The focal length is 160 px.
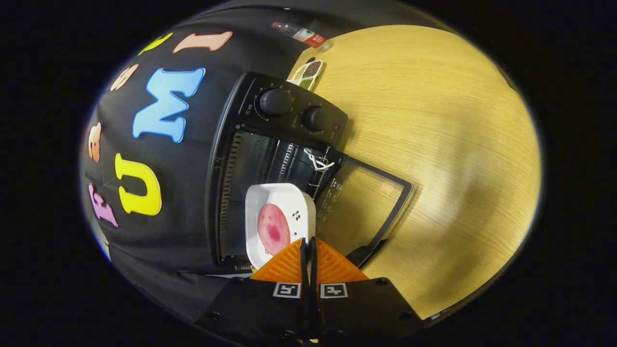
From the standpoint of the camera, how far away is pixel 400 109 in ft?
0.608

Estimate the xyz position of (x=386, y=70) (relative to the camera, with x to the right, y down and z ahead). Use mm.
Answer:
(135, -227, 194)

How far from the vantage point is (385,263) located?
0.581ft

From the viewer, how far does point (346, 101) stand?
26.3 centimetres

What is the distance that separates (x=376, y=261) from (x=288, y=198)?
16.6cm

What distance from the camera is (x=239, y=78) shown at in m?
0.127

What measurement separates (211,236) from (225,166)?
0.131 m

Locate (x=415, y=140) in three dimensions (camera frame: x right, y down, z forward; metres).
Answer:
(0.136, -0.059, 0.172)

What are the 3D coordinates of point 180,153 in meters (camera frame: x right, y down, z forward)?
(-0.543, -0.121, 0.469)

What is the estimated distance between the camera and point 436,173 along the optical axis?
15.0 cm

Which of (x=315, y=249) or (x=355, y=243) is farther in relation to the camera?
(x=355, y=243)

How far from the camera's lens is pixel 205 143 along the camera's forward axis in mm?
518

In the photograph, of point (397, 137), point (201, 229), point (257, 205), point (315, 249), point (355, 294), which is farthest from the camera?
point (201, 229)

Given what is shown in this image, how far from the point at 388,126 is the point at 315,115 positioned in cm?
10.9

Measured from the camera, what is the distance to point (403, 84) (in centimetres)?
17.5

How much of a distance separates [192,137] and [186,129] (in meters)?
0.048

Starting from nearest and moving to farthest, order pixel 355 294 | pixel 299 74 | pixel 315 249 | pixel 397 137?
pixel 355 294, pixel 315 249, pixel 397 137, pixel 299 74

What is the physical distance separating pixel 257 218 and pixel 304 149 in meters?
0.147

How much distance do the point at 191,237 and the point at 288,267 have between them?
2.826 ft

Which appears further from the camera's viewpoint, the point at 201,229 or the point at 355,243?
the point at 201,229

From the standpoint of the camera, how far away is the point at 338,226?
24.4 centimetres

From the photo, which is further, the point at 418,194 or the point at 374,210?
the point at 374,210

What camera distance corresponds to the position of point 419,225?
0.157 metres
